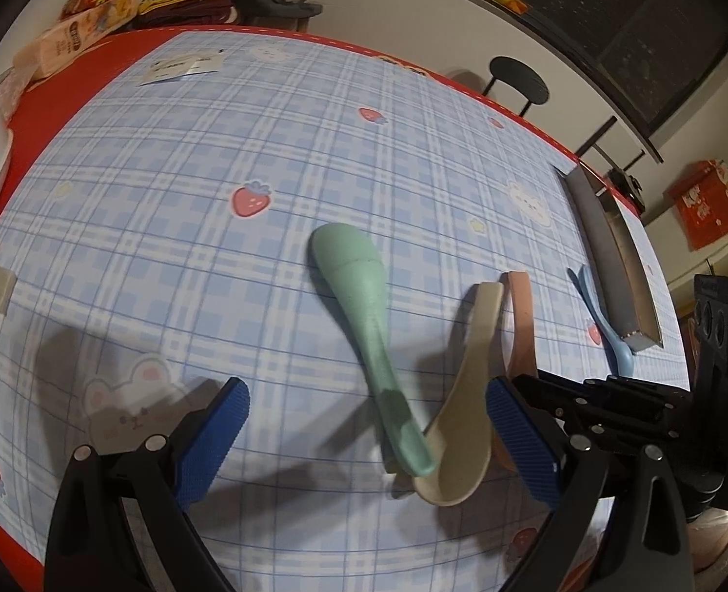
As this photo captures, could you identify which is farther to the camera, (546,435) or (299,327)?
(299,327)

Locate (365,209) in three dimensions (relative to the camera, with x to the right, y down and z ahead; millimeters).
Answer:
(1, -59, 199)

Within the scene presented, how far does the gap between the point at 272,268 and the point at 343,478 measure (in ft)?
0.38

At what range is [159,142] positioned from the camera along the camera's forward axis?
0.555 ft

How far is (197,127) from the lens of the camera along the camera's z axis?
18.6 centimetres

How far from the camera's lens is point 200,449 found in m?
0.07

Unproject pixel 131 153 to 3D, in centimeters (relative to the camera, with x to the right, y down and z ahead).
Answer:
(-17.6, -10.8, 15.8)

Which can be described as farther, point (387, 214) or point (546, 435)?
point (387, 214)

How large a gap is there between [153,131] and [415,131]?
0.24m

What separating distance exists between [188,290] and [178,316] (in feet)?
0.05

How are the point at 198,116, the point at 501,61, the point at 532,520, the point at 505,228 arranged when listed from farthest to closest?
the point at 501,61 → the point at 505,228 → the point at 198,116 → the point at 532,520

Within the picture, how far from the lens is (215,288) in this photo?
0.476 feet

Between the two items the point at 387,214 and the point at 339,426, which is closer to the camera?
the point at 339,426

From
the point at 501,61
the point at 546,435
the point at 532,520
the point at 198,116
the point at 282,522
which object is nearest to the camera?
the point at 546,435

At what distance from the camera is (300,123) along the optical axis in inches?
8.62

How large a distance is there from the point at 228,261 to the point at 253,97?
177mm

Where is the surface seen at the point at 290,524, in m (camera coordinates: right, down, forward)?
(-0.035, 0.108, 0.109)

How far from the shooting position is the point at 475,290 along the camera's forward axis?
20.1 cm

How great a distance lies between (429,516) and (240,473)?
3.98 inches

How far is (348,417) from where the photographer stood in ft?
0.46

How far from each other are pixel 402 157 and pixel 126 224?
0.716 feet

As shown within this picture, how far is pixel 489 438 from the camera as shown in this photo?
13.4 centimetres

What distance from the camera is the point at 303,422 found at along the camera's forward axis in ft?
0.43
